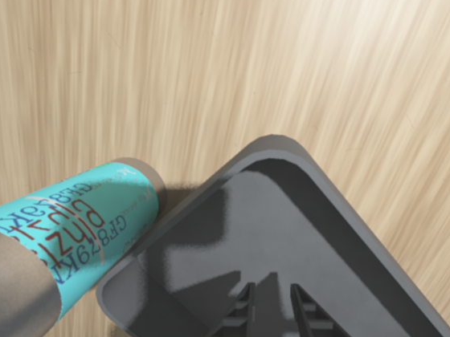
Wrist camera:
(1) offset fingertips→the tray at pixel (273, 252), gripper frame, all three axes
Solution: 0.003 meters to the right, 0.008 meters up and 0.037 meters forward
(2) What do the fingertips have to move, sideways, up/down and forward/back, to reach the spot at pixel (394, 62)?
Solution: 0.068 meters to the right, 0.135 meters up and 0.010 meters forward
(3) I need to know whether the bottle is less than 0.05 meters from the hand's fingertips. Return a boolean.
Solution: false
(4) How far away from the fingertips is the spot at pixel (23, 27)?
Solution: 0.224 meters
